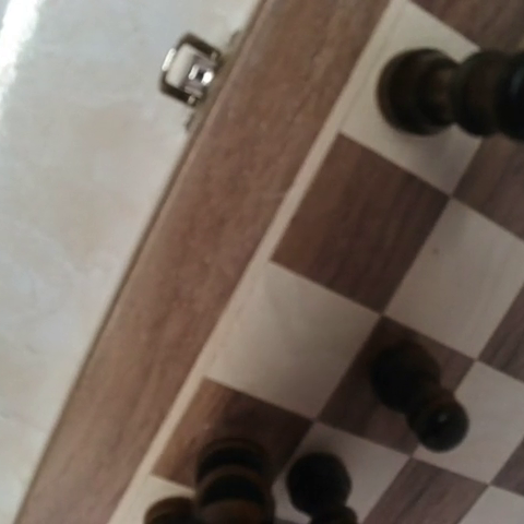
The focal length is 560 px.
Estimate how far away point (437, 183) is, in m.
0.115
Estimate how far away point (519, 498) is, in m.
0.146
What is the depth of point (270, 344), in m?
0.124
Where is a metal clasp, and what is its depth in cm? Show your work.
Pixel: (189, 66)
Edges: (174, 98), (204, 40)
Size in the image = sqrt((204 - 174)**2 + (98 - 40)**2) = 65 px
Physical size ~ 1.4 cm
Distance from the camera = focal length * physical size / size in the image = 560 * 1.4 / 65 = 12.1 cm
